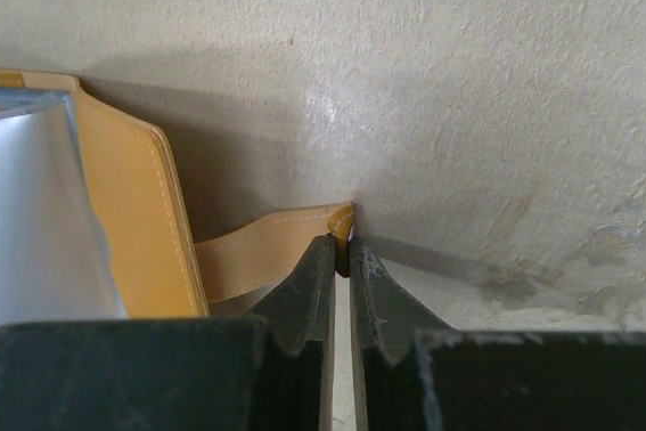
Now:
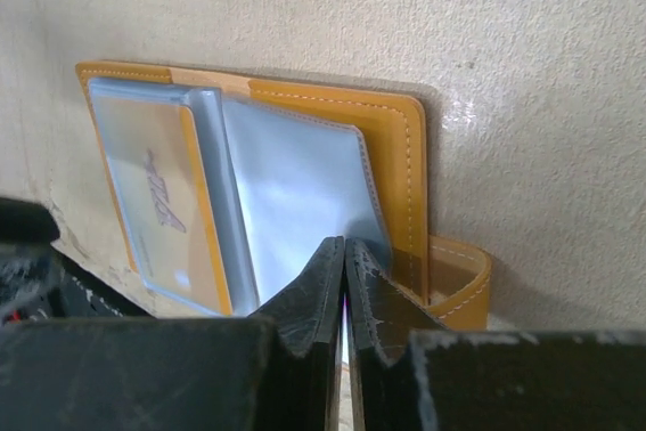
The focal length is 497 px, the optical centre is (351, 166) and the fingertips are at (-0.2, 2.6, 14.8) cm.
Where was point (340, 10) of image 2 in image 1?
[173, 4]
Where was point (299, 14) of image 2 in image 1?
[136, 11]
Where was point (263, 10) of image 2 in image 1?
[102, 10]
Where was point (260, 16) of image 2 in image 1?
[100, 16]
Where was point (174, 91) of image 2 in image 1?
[25, 95]
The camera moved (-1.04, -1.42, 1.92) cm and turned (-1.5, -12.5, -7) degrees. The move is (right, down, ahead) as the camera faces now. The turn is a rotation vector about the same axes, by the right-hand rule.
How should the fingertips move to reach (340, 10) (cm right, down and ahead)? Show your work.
Match in image 1: (173, 4)
Lens distortion: small
Without the rotation = (173, 4) rotated by (1.5, 12.5, 7) degrees = (307, -16)
Parallax in x = 307 − 340 = -33 px
Pixels from centre = 307 − 351 = -44 px
Depth = (focal length × move right − pixels from centre × move ahead) ÷ parallax = (497 × (-1.04) − (-44) × 1.92) ÷ (-33) = (-516.88 − (-84.48)) ÷ (-33) = -432.4 ÷ (-33) = 13.1 cm
Right of the camera = (x − centre x) × depth ÷ focal length = (340 − 351) × 13.1 ÷ 497 = -0.3 cm
Down from the camera = (y − centre y) × depth ÷ focal length = (10 − 166) × 13.1 ÷ 497 = -4.1 cm
Offset = (right, down, depth) − fingertips = (-0.3, -4.1, 13.1) − (-0.2, 2.6, 14.8) = (-0.1, -6.7, -1.7) cm
Between the fingers? no
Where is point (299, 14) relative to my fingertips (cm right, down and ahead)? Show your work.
Match in image 1: (136, 11)
Lens distortion: small
Without the rotation = (136, 11) rotated by (1.5, 12.5, 7) degrees = (273, -11)
Parallax in x = 273 − 299 = -26 px
Pixels from centre = 273 − 351 = -78 px
Depth = (focal length × move right − pixels from centre × move ahead) ÷ parallax = (497 × (-1.04) − (-78) × 1.92) ÷ (-26) = (-516.88 − (-149.76)) ÷ (-26) = -367.12 ÷ (-26) = 14.1 cm
Right of the camera = (x − centre x) × depth ÷ focal length = (299 − 351) × 14.1 ÷ 497 = -1.5 cm
Down from the camera = (y − centre y) × depth ÷ focal length = (14 − 166) × 14.1 ÷ 497 = -4.3 cm
Offset = (right, down, depth) − fingertips = (-1.5, -4.3, 14.1) − (-0.2, 2.6, 14.8) = (-1.3, -6.9, -0.7) cm
Between the fingers? no
